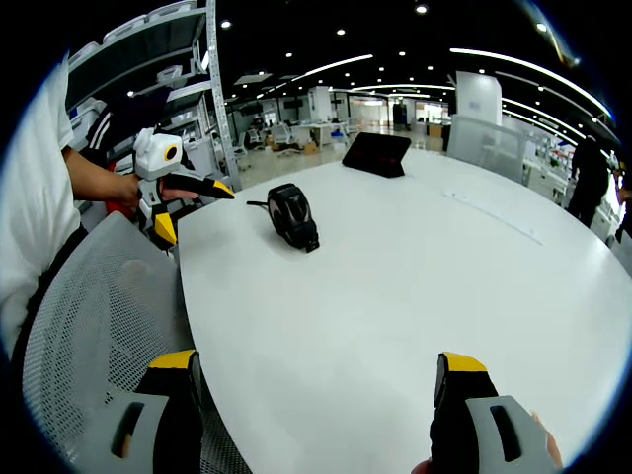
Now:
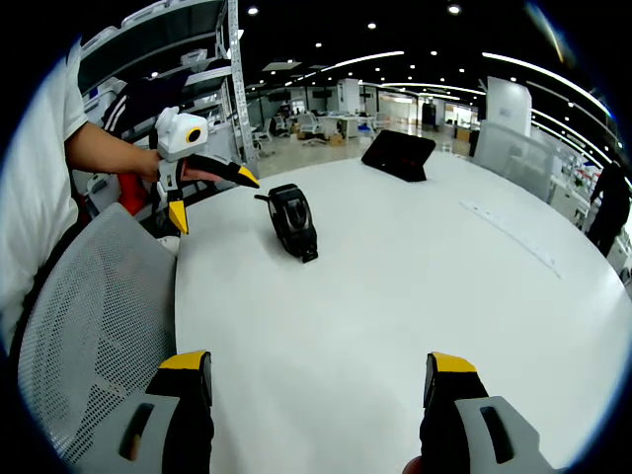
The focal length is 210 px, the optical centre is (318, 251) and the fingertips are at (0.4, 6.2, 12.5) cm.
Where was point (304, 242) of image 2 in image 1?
[306, 233]
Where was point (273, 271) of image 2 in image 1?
[277, 263]
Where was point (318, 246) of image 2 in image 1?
[319, 236]
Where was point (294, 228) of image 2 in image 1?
[296, 221]
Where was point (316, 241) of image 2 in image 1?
[316, 231]
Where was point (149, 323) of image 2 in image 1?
[161, 328]
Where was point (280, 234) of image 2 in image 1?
[282, 229]
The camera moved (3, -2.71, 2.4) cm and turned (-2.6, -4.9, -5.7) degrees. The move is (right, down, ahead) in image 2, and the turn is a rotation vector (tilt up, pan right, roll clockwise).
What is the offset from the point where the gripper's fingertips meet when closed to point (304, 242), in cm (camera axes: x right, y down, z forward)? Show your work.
In image 1: (306, 233)
Lens distortion: small
Corrected for the turn = (306, 233) rotated by (2.6, 4.9, 5.7) degrees = (326, 223)
Shift in x = 326 - 304 = 22 px
Pixels from centre = 326 - 318 = 8 px
Depth = (focal length · move right - pixels from centre · move ahead) / shift = (210 · 3 - 8 · 2.4) / 22 = (630 - 19.2) / 22 = 610.8 / 22 = 27.8 cm
Right of the camera = (x - centre x) · depth / focal length = (304 - 318) · 27.8 / 210 = -1.9 cm
Down from the camera = (y - centre y) · depth / focal length = (242 - 251) · 27.8 / 210 = -1.2 cm
Offset = (right, down, depth) - fingertips = (-1.9, -1.2, 27.8) - (0.4, 6.2, 12.5) = (-2.3, -7.4, 15.3) cm
Between the fingers? no
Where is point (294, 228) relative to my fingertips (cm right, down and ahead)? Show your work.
In image 1: (296, 221)
Lens distortion: small
Corrected for the turn = (296, 221) rotated by (2.6, 4.9, 5.7) degrees = (317, 210)
Shift in x = 317 - 294 = 23 px
Pixels from centre = 317 - 318 = -1 px
Depth = (focal length · move right - pixels from centre · move ahead) / shift = (210 · 3 - (-1) · 2.4) / 23 = (630 - (-2.4)) / 23 = 632.4 / 23 = 27.5 cm
Right of the camera = (x - centre x) · depth / focal length = (294 - 318) · 27.5 / 210 = -3.1 cm
Down from the camera = (y - centre y) · depth / focal length = (228 - 251) · 27.5 / 210 = -3.0 cm
Offset = (right, down, depth) - fingertips = (-3.1, -3.0, 27.5) - (0.4, 6.2, 12.5) = (-3.5, -9.2, 15.0) cm
Between the fingers? no
